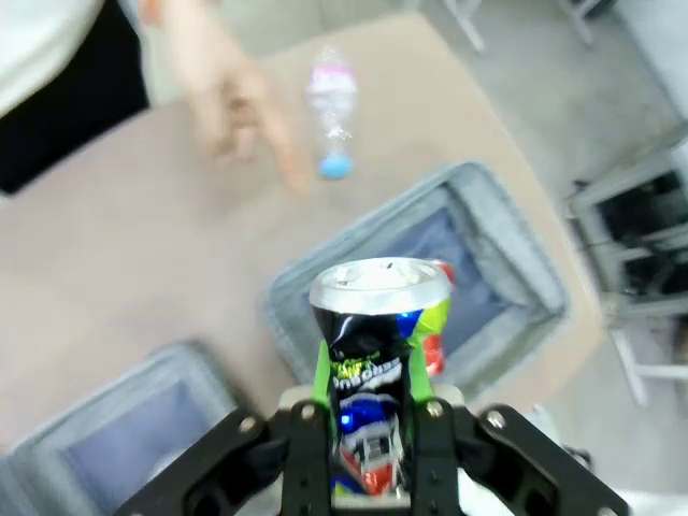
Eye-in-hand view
i need the depth for the can at (x=378, y=324)
(in centimetres) Reply in plain English. -> Somewhere near 12.3 centimeters.
Nearer to camera: the bottle at (x=331, y=108), or the spot at (x=398, y=427)? Reply in plain English. -> Looks like the spot at (x=398, y=427).
Looking at this photo, would you say the spot at (x=613, y=145) is nearer to the camera than the spot at (x=337, y=358)? Reply YES or NO. -> NO
The spot at (x=398, y=427) from the bottle at (x=331, y=108), distance (centimetres)? Reply in plain English. -> Straight line: 40.0 centimeters.
